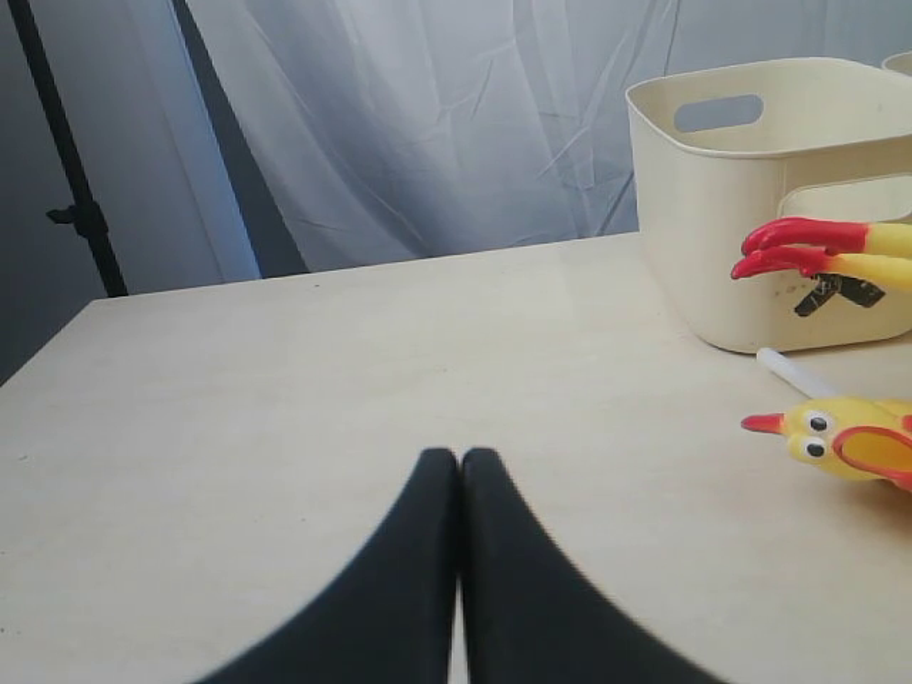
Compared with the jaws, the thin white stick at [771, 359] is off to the right.
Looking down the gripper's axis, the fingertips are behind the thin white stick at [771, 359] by 12 inches.
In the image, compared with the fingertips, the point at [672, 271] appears higher.
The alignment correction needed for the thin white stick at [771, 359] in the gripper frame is 8 inches to the right and 5 inches down.
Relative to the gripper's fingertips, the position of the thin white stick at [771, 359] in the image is higher.
